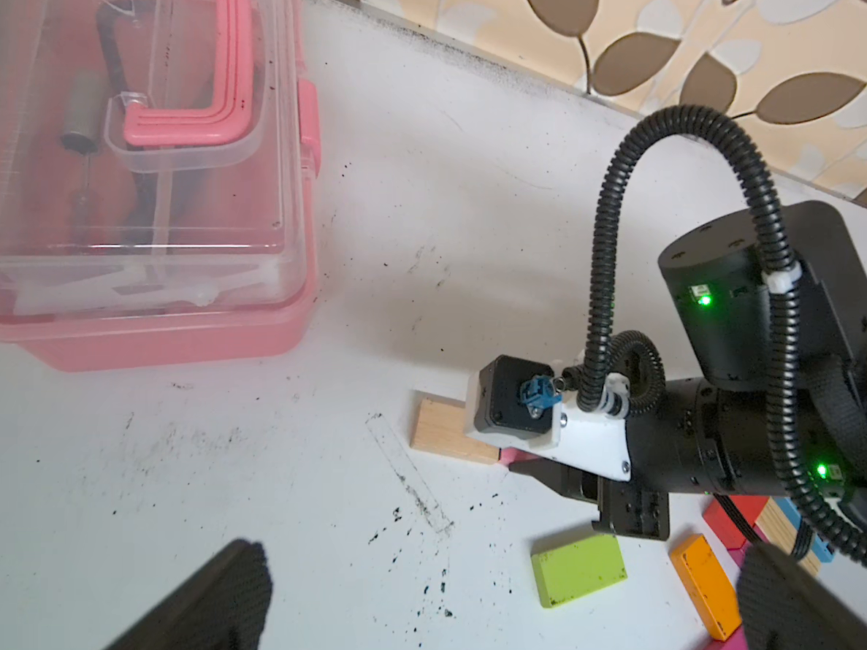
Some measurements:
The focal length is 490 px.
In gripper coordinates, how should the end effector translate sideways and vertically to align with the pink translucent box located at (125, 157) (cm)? The sideways and vertical offset from the gripper's axis to the pink translucent box located at (125, 157) is 17.7cm to the left and 3.7cm up.
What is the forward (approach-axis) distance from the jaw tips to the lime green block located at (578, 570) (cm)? Roughly 14.6cm.
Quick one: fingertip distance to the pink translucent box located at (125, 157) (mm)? roughly 246mm
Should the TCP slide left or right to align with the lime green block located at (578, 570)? For the lime green block located at (578, 570), it's right.
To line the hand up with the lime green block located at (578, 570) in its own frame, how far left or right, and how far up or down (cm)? In the end effector's frame, pointing the fingers straight at the lime green block located at (578, 570) calls for a shift of 4.7cm to the right and 21.0cm down.
